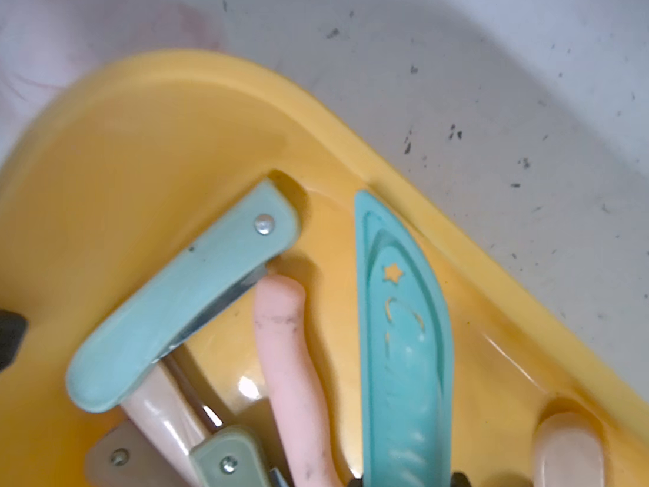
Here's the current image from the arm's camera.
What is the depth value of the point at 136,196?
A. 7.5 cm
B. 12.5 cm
B. 12.5 cm
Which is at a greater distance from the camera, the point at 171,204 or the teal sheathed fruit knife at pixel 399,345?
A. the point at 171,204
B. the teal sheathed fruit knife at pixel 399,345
A. the point at 171,204
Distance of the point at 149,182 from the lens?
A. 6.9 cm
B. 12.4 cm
B. 12.4 cm
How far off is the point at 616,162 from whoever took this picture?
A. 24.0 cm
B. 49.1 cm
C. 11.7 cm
C. 11.7 cm
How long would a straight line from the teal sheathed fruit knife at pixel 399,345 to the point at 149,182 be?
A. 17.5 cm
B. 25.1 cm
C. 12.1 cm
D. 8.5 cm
D. 8.5 cm
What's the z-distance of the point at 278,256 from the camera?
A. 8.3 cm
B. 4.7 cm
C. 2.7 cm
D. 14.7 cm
D. 14.7 cm
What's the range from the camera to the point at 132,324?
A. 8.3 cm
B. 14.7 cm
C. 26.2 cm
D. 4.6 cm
B. 14.7 cm
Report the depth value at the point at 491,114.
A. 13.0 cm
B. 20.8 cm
A. 13.0 cm
